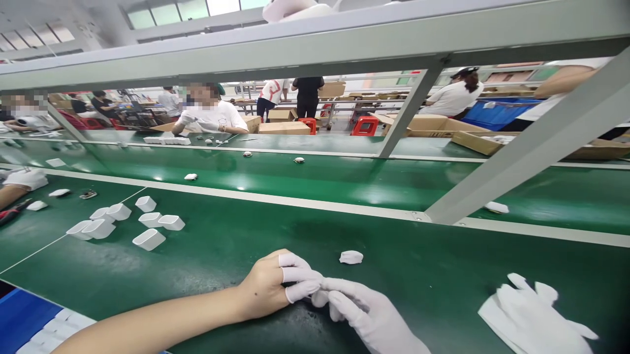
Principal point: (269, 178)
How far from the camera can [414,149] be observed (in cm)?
79.8

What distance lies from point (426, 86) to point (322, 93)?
269.8 cm

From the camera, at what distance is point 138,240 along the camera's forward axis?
12.81 inches

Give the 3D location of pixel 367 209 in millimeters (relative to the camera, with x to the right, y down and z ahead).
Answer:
(270, 113, 432)

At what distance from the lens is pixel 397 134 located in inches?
24.34

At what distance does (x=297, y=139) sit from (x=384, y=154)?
465 millimetres

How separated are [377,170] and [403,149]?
0.35 meters

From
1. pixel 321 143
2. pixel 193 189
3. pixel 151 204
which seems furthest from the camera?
pixel 321 143

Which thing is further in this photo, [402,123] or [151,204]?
[402,123]

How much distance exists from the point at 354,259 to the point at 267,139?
2.988ft

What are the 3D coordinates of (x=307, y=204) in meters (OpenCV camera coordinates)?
(0.109, 0.101, 0.447)

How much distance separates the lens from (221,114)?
115.6 cm

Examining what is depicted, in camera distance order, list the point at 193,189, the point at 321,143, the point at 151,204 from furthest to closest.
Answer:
1. the point at 321,143
2. the point at 193,189
3. the point at 151,204

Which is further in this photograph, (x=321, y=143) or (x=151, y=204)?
(x=321, y=143)

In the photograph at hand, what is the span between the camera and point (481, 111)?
7.449 ft

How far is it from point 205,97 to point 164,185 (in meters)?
0.81

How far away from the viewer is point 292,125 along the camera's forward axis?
1554mm

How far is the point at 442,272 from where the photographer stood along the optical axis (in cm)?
28.2

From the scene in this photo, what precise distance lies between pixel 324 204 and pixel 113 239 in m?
0.54

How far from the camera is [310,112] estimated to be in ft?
9.34

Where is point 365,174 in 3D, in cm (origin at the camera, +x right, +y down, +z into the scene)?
(38.1, -1.8, 61.6)

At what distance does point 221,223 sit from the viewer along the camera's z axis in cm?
40.5

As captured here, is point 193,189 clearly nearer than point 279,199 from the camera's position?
No
